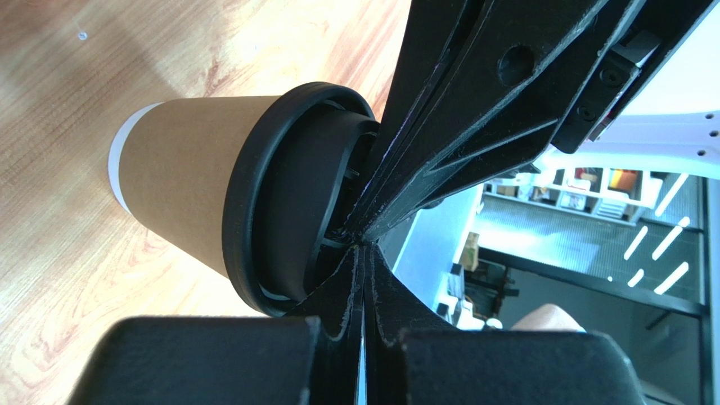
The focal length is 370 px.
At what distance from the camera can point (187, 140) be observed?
4.92 inches

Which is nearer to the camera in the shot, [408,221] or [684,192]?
[408,221]

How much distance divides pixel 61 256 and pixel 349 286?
0.128m

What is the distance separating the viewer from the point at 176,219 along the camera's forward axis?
0.128 m

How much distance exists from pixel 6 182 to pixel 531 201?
15.398ft

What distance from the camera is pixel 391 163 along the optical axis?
0.117 meters

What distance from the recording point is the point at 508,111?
0.401 feet

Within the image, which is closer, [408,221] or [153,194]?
[153,194]

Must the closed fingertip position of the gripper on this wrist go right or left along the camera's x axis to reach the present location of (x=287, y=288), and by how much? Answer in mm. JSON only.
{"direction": "left", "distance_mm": 24}

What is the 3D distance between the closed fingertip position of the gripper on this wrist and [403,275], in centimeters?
41.7

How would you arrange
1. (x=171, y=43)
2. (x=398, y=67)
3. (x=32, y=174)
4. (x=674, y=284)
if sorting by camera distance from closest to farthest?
(x=398, y=67)
(x=32, y=174)
(x=171, y=43)
(x=674, y=284)

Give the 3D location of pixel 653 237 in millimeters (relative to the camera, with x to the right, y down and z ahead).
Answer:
(3028, 327, 3796)

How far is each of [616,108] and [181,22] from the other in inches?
7.23

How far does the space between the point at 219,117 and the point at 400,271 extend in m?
0.441

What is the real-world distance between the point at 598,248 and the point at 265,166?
466.9 centimetres

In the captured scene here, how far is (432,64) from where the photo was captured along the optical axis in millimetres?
100

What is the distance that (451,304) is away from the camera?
92.2 cm

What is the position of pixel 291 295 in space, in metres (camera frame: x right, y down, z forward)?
(-0.024, 0.030, 0.120)

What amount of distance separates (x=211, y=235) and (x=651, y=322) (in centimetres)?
461.9

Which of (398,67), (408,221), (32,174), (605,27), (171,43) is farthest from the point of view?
(408,221)

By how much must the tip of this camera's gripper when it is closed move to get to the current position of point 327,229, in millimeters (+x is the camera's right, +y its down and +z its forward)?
(-12, -11, -29)

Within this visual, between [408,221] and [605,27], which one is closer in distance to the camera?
[605,27]

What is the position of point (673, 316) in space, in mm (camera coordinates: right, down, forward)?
(2970, 1068, 3478)

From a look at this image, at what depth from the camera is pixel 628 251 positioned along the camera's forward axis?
3847 mm

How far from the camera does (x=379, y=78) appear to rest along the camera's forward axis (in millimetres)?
355

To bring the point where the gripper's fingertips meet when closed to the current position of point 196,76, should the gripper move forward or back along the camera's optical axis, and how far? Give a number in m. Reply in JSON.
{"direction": "forward", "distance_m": 0.032}

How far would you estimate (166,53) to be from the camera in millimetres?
165
